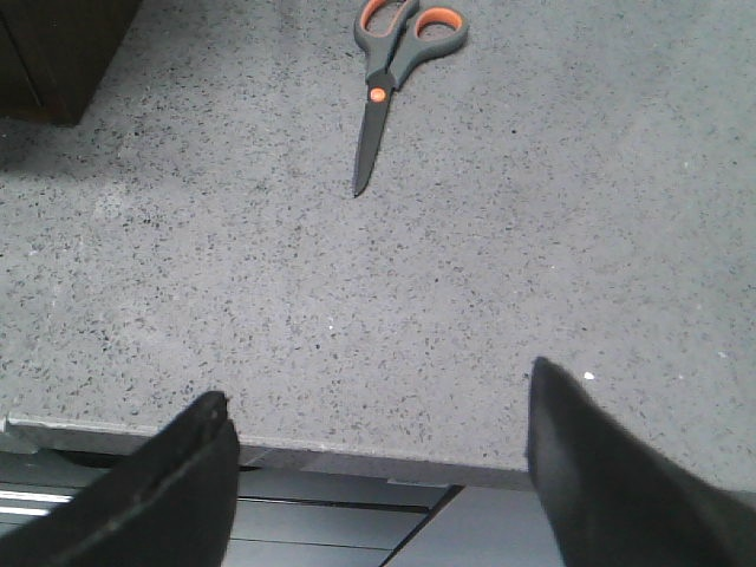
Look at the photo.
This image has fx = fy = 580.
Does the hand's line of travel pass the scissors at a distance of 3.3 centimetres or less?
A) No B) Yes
A
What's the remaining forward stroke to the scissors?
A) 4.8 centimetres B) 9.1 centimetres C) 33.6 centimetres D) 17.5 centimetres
C
